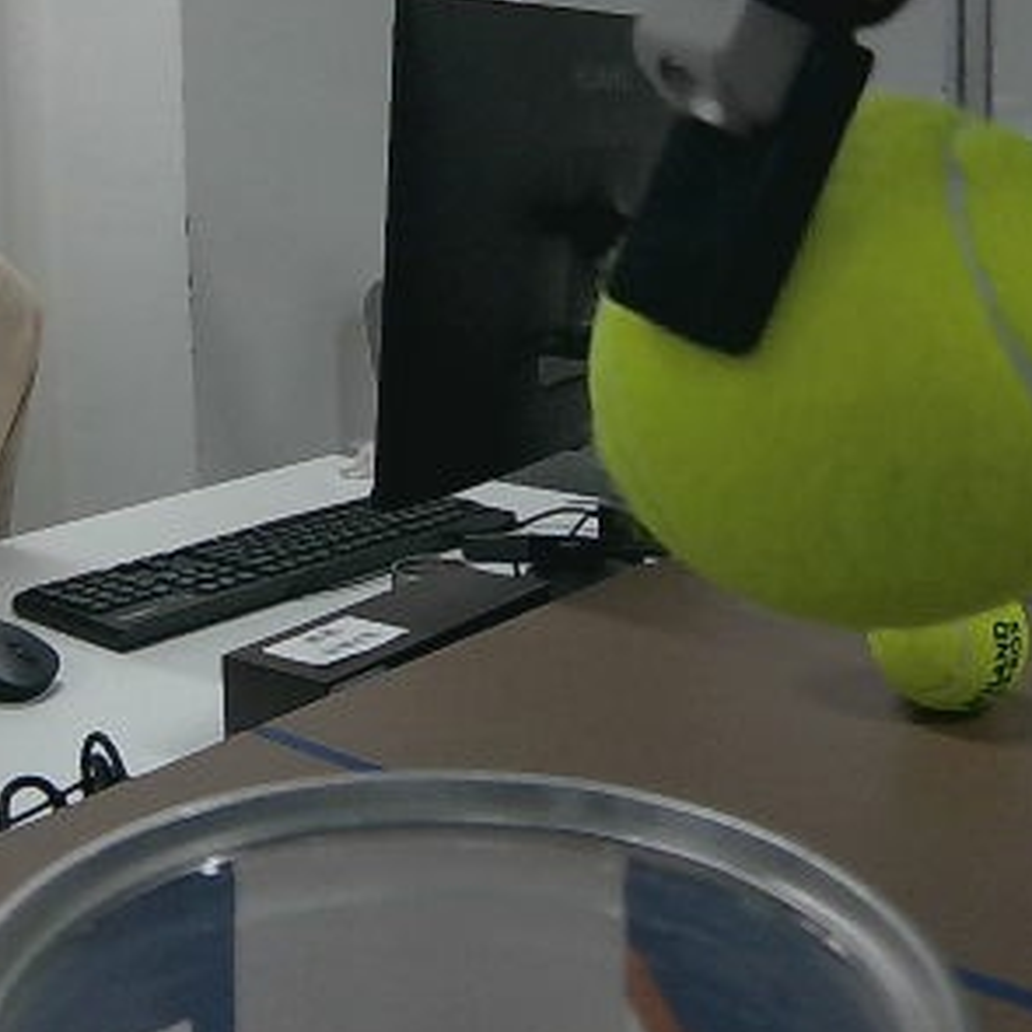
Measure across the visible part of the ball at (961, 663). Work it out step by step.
Actual span ≈ 6.3 cm
Endpoints: (886, 679), (1030, 649)
Span in pixels = √((1030 − 886)² + (679 − 649)²) = 147 px
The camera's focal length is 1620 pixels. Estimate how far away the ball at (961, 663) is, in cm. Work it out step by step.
Distance = focal length × actual span / span in pixels = 1620 × 6.3 / 147 = 69.4 cm
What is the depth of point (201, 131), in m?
2.366
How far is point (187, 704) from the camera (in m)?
1.041
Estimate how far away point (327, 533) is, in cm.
139.2
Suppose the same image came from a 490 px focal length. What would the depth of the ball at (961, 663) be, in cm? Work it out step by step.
Distance = focal length × actual span / span in pixels = 490 × 6.3 / 147 = 21.0 cm
